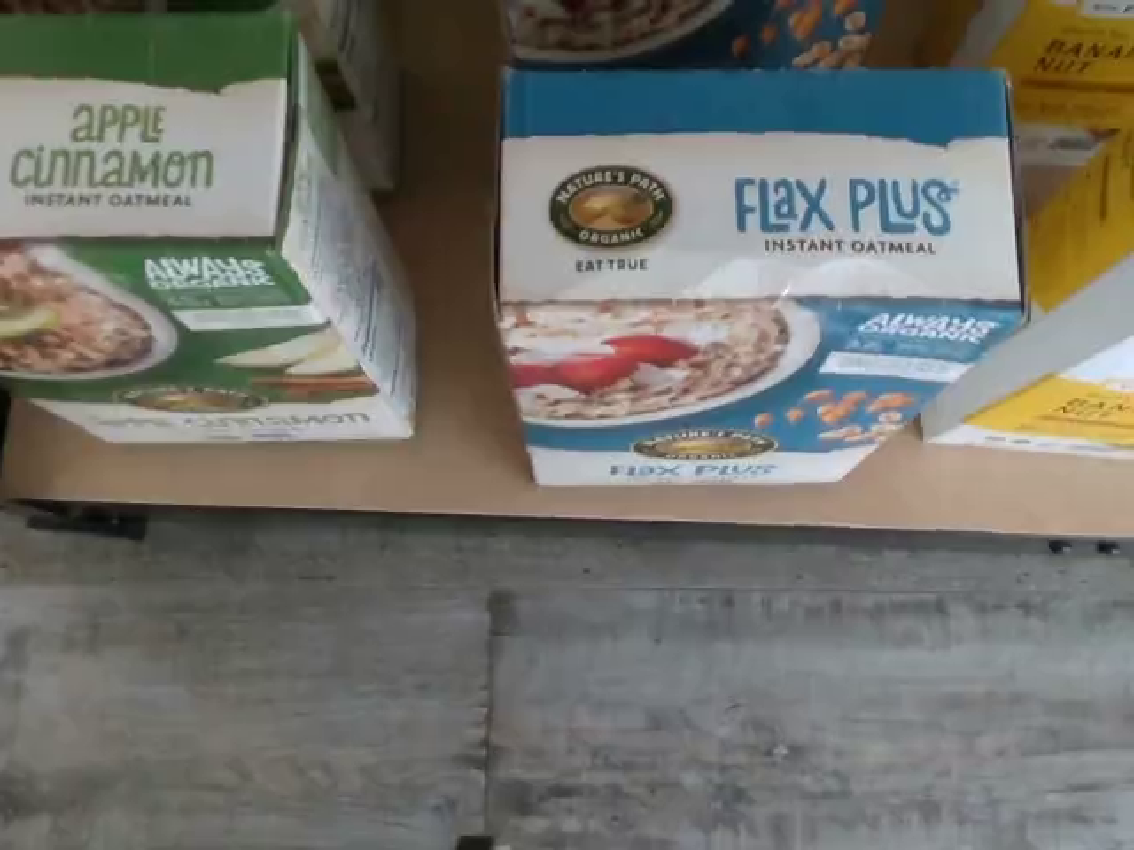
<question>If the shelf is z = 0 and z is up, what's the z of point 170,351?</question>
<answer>0.135 metres.</answer>
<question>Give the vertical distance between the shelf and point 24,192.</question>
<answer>0.202 metres.</answer>
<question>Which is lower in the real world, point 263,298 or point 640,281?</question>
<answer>Point 263,298.</answer>
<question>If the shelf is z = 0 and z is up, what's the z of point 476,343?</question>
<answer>0.000 metres.</answer>
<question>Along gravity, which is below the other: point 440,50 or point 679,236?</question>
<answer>Point 440,50.</answer>
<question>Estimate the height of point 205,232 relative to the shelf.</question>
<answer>0.202 metres.</answer>
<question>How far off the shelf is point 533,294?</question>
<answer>0.204 metres.</answer>
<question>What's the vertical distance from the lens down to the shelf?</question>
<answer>0.440 metres.</answer>
